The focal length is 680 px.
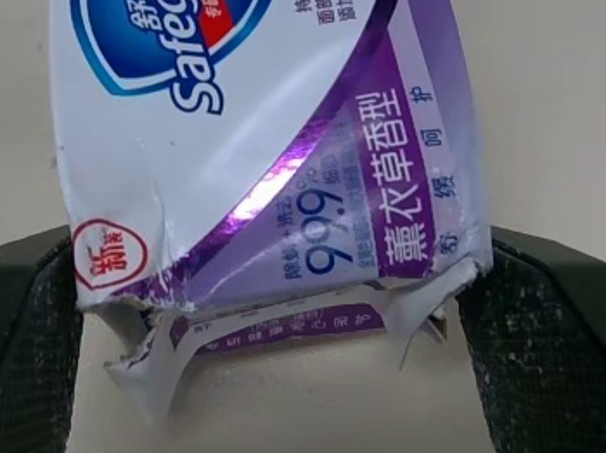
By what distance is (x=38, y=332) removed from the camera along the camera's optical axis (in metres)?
0.072

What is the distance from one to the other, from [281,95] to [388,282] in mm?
28

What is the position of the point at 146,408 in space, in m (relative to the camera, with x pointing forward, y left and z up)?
(0.098, 0.023, -0.027)

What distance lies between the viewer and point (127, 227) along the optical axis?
0.274ft

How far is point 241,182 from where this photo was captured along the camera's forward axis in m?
0.086

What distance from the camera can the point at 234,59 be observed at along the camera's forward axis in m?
0.093

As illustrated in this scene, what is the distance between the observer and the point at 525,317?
0.084m

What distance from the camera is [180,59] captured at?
92 millimetres

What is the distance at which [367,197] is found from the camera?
85mm

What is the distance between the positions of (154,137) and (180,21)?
1.9cm

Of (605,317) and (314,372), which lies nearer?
(605,317)

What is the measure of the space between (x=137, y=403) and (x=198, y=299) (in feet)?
0.089

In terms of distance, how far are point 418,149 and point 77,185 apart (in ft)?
0.143

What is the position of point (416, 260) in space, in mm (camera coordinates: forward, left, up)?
(84, -13, -4)

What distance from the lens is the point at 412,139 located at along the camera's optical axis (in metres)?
0.088

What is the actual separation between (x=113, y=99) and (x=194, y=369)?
0.157 ft

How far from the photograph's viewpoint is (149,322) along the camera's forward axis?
94 mm

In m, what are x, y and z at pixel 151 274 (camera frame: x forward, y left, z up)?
(0.081, 0.019, -0.006)

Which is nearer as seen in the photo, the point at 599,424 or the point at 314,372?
the point at 599,424
